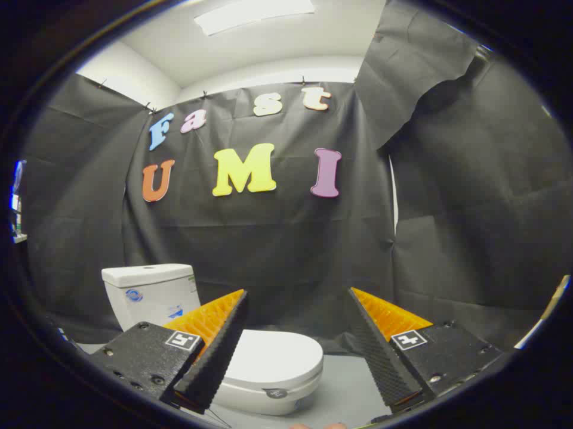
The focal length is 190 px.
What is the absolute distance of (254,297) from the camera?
1064mm

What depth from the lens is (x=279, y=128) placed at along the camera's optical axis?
1.121 metres

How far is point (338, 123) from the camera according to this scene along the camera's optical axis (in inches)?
41.88

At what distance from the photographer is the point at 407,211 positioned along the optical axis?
740mm

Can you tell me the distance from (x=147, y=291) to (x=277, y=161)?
993 millimetres

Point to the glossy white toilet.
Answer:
(264,376)

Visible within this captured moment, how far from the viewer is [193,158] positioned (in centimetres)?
116.5

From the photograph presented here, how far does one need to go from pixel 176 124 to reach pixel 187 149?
38.4 cm

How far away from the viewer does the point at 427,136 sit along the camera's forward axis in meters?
0.535

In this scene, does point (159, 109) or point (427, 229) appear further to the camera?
point (159, 109)

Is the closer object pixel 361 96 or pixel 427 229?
pixel 427 229

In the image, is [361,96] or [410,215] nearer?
[410,215]

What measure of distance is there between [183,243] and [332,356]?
123.9 centimetres

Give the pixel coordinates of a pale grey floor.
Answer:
[351, 387]

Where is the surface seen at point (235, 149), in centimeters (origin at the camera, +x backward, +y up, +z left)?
(-113.5, 47.2, 33.0)

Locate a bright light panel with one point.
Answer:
[252,14]

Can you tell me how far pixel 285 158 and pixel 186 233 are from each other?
82.3cm

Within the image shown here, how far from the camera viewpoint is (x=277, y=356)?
45.6 centimetres

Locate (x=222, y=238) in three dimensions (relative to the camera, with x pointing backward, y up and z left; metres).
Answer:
(-1.096, -0.159, 0.380)

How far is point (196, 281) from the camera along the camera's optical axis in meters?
1.098
